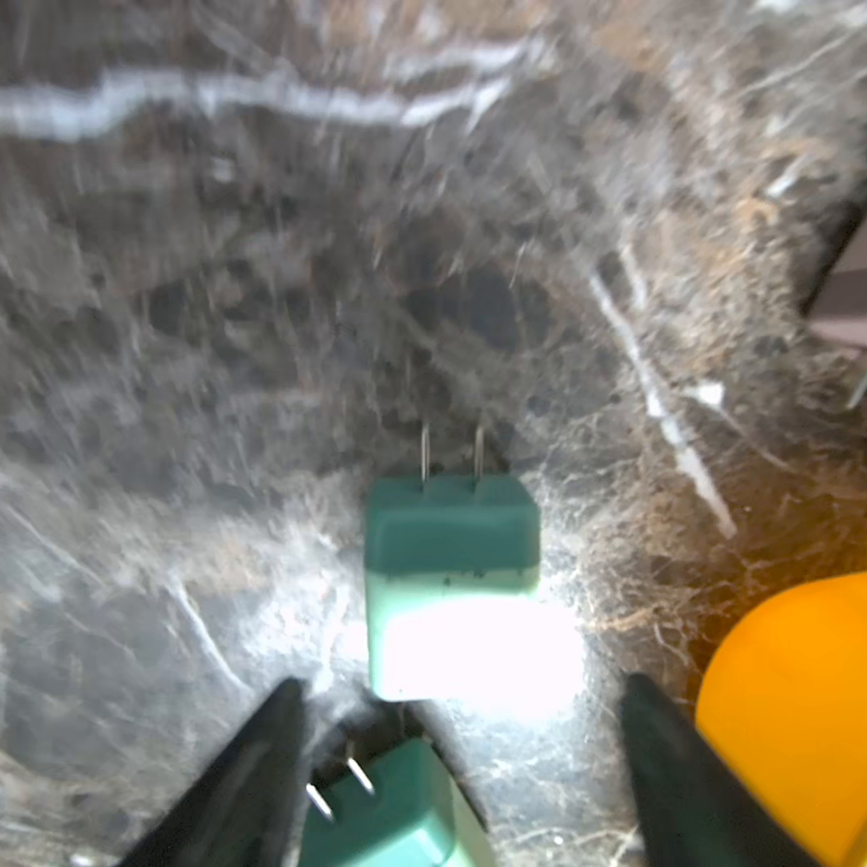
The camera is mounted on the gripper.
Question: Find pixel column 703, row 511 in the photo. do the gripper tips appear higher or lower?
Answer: Lower.

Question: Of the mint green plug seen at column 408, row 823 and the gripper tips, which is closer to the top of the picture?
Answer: The gripper tips.

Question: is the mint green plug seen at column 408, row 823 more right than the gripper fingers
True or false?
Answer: False.

